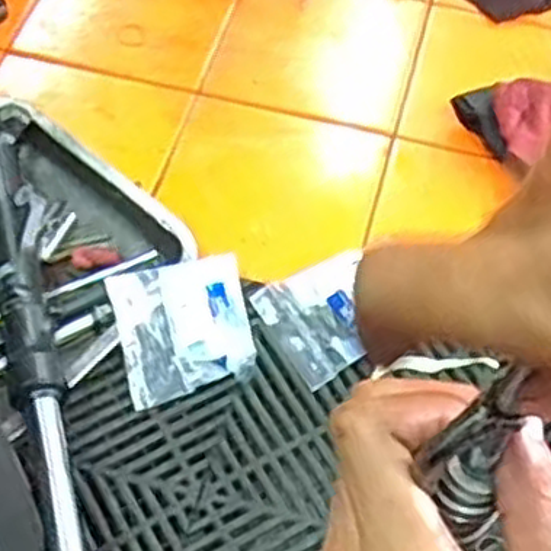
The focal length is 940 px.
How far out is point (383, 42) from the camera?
0.982 m

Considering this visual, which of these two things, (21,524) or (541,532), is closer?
(541,532)

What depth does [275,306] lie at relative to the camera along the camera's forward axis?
2.662 ft

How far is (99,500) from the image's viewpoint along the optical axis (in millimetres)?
721

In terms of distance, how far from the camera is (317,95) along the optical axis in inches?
37.43

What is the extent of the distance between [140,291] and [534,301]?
632 mm

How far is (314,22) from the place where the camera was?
3.284 feet

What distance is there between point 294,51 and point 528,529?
0.792 m

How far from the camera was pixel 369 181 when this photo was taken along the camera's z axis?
89.9cm

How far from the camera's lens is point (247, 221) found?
0.868 m

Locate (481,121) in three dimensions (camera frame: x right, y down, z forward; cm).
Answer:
(19.6, -14.6, 88.4)

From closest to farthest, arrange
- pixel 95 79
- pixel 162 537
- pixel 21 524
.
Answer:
1. pixel 21 524
2. pixel 162 537
3. pixel 95 79

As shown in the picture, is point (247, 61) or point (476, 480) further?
point (247, 61)

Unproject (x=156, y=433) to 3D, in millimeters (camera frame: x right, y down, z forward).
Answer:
(-92, 124, 746)

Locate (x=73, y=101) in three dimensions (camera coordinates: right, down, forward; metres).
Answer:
(-0.192, -0.167, 0.943)

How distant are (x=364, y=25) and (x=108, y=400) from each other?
486 millimetres

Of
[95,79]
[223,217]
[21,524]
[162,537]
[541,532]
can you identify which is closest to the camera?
[541,532]

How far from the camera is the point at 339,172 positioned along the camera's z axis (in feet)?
2.970

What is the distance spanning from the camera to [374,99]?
944mm

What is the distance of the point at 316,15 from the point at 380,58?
0.296 ft

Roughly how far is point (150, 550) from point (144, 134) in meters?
0.402

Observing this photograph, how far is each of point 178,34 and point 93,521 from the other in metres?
0.522
